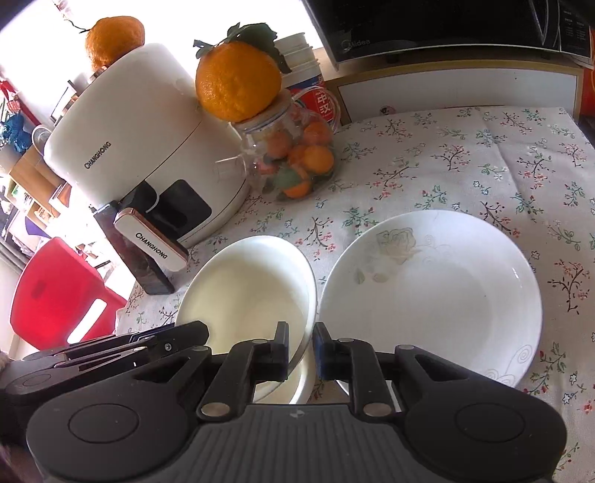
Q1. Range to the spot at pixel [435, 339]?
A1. roughly 19.3 centimeters

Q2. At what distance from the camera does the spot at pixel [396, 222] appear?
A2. roughly 22.8 centimeters

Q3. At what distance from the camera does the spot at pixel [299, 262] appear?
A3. roughly 15.4 centimeters

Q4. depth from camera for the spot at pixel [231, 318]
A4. roughly 18.8 centimeters

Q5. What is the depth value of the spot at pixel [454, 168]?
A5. roughly 28.4 centimeters

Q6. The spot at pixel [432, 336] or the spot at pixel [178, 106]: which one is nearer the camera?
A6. the spot at pixel [432, 336]

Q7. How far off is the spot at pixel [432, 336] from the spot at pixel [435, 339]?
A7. roughly 0.3 centimeters

